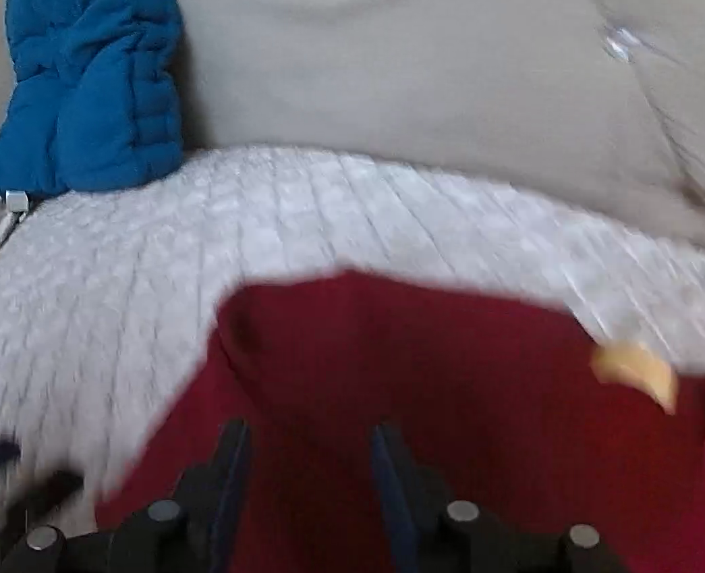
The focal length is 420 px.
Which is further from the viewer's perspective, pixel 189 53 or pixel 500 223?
pixel 189 53

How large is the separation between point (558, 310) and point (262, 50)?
37.7 centimetres

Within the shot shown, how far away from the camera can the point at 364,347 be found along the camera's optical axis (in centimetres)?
19.5

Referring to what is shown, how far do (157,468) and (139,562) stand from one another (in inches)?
4.95

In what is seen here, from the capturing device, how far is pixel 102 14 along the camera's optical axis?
13.34 inches

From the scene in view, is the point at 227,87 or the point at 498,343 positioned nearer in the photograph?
the point at 498,343

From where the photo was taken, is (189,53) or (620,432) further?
(189,53)

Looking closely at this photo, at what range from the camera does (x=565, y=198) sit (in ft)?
0.938

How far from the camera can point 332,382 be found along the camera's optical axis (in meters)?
0.185

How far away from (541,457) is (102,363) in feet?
0.892

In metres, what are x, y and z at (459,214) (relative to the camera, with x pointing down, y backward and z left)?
(-0.052, -0.289, -0.078)

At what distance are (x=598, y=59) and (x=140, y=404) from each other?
1.220ft

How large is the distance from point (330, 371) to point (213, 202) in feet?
0.787

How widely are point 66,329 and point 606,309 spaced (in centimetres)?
39.1

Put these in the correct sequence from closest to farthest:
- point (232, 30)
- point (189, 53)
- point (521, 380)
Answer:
point (521, 380)
point (232, 30)
point (189, 53)

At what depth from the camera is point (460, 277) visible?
0.243 metres

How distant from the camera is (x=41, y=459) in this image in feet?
0.640

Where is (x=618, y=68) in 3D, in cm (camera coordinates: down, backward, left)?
(-14.8, -20.5, -18.1)

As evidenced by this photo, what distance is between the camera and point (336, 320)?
8.17 inches

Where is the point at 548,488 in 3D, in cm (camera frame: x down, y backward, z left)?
(7.9, -14.1, -8.3)

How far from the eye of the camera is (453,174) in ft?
1.099

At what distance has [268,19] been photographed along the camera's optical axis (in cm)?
35.2

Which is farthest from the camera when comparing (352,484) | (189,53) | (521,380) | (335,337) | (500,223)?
(189,53)
